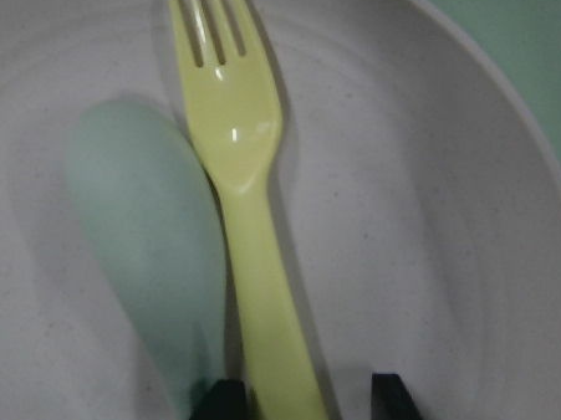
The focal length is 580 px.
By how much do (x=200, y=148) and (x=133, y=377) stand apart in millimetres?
66

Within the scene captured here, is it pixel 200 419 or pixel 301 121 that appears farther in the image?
pixel 301 121

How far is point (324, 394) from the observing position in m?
0.163

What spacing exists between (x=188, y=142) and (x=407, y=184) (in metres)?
0.062

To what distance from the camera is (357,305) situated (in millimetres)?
163

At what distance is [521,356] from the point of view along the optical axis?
158 millimetres

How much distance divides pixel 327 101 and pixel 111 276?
7.6cm

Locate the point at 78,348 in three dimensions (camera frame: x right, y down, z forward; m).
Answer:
(-0.056, 0.039, 0.160)

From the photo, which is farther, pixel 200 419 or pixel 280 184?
pixel 280 184

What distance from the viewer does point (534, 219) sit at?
14.9 centimetres

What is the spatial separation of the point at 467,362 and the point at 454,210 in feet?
0.140

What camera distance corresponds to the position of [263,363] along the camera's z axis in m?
0.149

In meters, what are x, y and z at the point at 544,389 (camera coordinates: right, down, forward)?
(0.070, 0.048, 0.156)

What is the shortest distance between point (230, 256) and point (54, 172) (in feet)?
0.184

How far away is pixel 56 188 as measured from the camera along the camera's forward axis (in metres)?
0.160

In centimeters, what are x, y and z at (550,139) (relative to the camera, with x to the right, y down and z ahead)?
(7.7, -2.0, 16.7)

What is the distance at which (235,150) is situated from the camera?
155 millimetres

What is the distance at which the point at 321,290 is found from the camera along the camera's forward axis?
0.163 meters

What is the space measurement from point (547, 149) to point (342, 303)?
0.066 meters

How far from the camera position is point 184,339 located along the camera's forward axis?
0.149 meters
